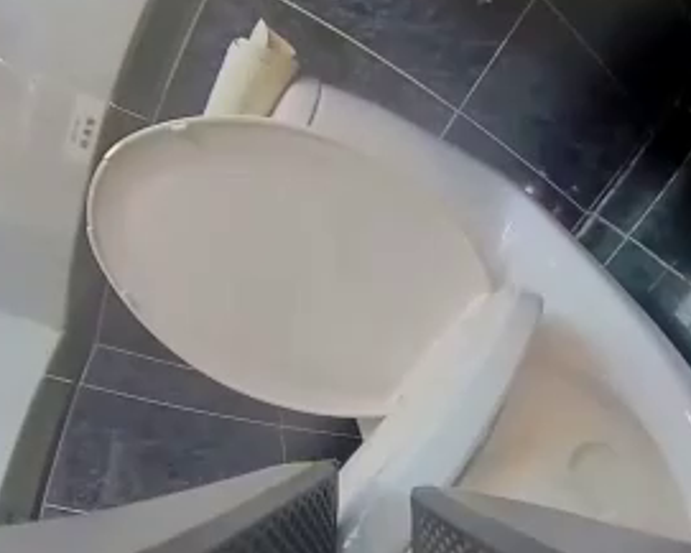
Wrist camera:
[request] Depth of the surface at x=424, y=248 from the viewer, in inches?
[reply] 15.9 in.
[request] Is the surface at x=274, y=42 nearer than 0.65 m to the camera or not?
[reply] Yep.
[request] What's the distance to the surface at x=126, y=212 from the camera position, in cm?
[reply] 39.4 cm.
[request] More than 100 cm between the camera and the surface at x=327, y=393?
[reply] Nope.
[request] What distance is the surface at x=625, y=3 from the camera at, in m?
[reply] 0.485 m.
